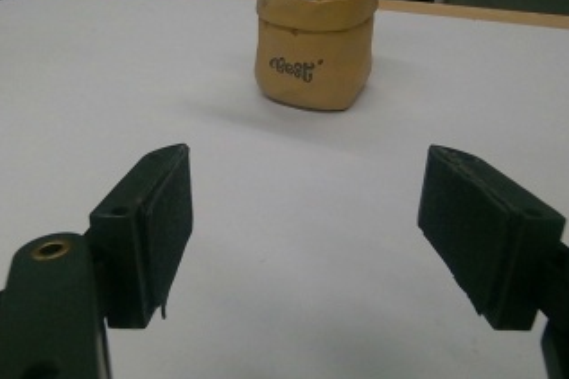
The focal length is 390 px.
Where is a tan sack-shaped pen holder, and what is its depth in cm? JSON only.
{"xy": [315, 31], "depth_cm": 23.3}
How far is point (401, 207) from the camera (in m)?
0.202
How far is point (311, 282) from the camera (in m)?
0.173
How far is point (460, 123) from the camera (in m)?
0.252
